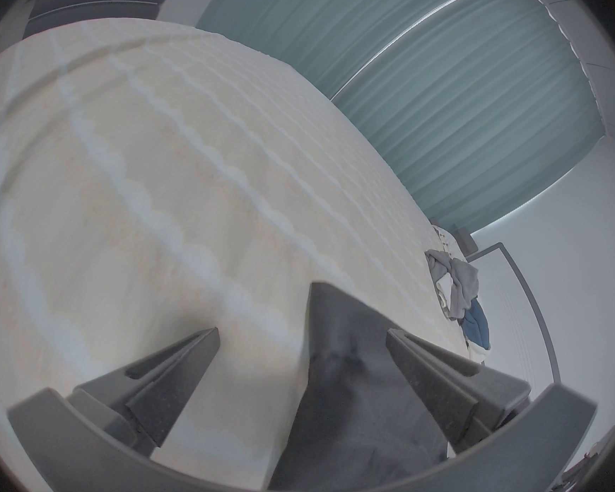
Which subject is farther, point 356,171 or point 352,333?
point 356,171

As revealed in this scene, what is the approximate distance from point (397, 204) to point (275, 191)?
50.7 cm

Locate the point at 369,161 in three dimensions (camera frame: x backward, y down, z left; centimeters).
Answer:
(-58.6, -29.4, -21.8)

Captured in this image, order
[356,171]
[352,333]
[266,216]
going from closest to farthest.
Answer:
[352,333], [266,216], [356,171]

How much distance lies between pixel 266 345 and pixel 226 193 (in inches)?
4.30

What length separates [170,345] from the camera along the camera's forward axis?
0.07 meters

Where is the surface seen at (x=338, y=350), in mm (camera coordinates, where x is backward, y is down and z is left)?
(-105, 66, -20)

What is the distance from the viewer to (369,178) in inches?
17.73

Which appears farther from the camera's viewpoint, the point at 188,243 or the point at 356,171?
the point at 356,171

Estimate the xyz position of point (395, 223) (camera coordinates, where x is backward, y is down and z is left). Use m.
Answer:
(-0.413, -0.052, -0.210)

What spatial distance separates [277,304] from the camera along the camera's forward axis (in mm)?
117

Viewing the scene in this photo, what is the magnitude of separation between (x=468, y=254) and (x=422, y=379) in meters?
1.72

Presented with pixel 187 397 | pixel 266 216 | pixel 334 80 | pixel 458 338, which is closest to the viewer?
pixel 187 397

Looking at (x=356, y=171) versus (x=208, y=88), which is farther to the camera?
(x=356, y=171)

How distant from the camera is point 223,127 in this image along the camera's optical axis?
15.8 cm

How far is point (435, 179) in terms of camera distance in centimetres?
127.4

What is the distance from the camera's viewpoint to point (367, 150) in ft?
2.26

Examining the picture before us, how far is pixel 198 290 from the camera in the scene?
0.283 ft

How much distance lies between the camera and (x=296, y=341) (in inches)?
4.41

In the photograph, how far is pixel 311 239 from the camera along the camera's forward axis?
6.74 inches

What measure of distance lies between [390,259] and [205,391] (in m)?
0.29

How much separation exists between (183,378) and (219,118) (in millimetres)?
223

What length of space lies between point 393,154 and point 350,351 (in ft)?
5.05
